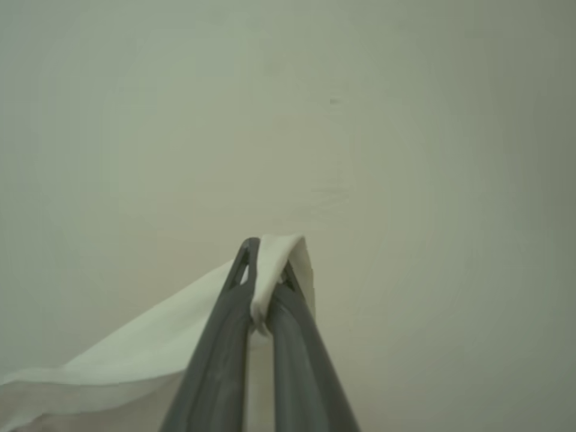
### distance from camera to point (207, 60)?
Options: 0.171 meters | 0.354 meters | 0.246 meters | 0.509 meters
0.354 meters

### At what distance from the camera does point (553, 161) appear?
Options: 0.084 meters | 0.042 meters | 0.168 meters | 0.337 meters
0.337 meters

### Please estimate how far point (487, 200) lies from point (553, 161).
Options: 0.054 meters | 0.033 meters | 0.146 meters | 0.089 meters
0.089 meters

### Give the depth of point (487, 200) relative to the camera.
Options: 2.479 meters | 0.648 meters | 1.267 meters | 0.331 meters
0.331 meters

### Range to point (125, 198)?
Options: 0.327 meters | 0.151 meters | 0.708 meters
0.327 meters

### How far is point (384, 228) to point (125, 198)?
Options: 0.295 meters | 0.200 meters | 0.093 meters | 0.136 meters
0.295 meters

